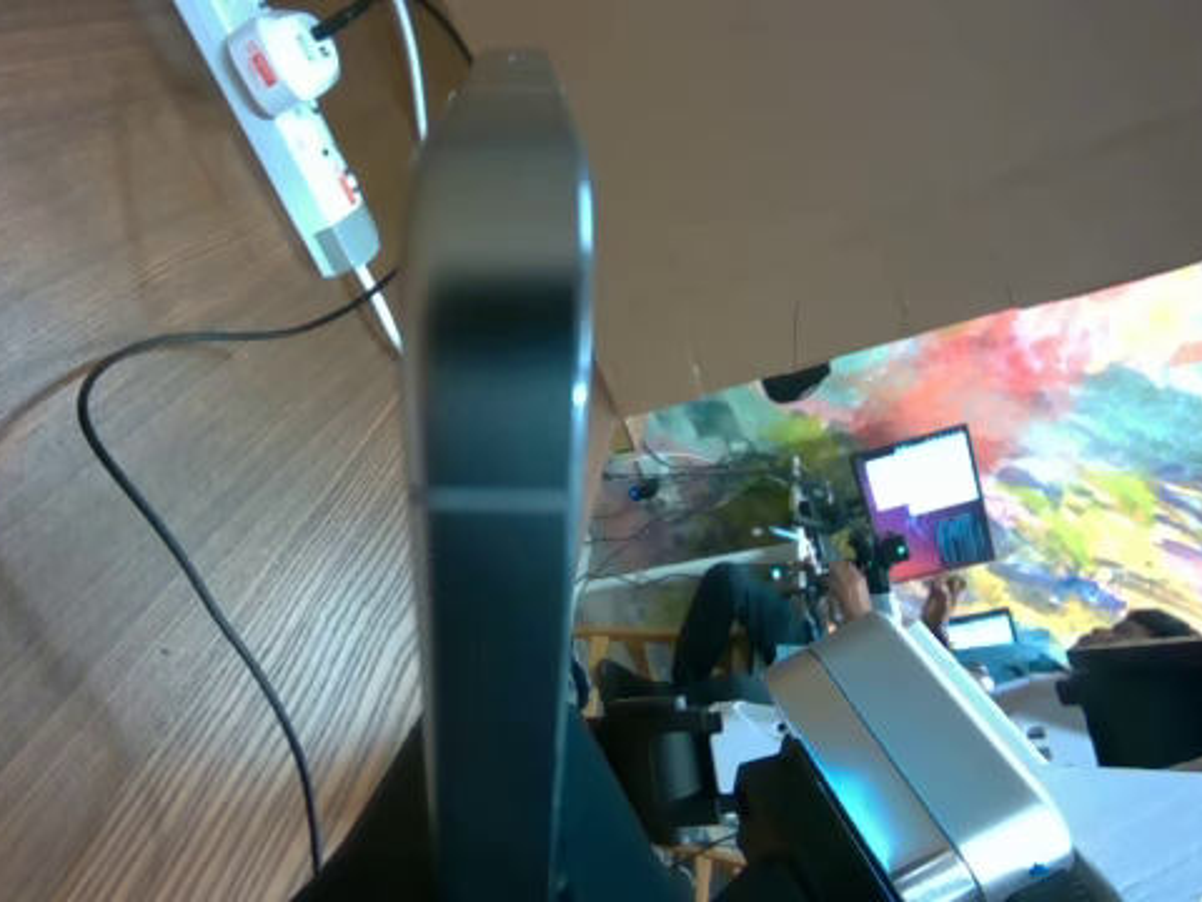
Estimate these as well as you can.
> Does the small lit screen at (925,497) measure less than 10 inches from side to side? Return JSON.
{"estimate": false}
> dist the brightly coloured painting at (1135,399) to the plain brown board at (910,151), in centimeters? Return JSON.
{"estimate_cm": 197.3}
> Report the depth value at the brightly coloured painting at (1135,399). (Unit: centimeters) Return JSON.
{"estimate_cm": 219.5}
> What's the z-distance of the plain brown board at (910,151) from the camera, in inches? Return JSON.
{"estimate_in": 29.6}
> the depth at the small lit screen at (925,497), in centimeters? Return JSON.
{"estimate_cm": 237.4}
